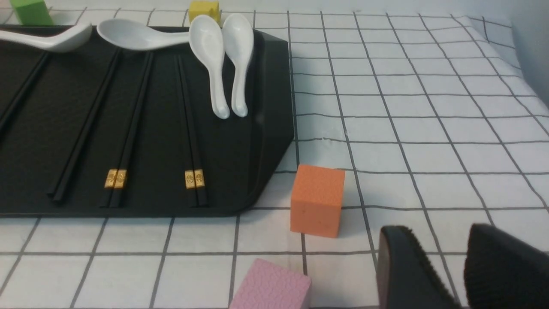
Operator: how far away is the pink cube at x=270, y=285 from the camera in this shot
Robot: 23 centimetres.
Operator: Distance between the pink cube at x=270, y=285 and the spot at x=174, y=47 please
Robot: 37 centimetres.
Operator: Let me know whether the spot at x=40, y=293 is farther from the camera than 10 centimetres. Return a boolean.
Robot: True
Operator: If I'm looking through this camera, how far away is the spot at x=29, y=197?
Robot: 32 centimetres.
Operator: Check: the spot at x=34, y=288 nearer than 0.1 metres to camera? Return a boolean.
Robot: False
